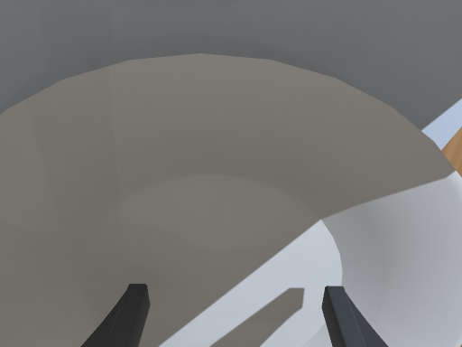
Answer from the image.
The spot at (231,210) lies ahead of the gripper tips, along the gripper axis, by 0.3 inches.
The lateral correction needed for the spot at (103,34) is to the left.
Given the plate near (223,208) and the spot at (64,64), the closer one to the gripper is the plate near (223,208).
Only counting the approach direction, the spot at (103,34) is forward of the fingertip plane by 0.5 inches.
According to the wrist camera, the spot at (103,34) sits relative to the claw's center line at 3.3 inches up.
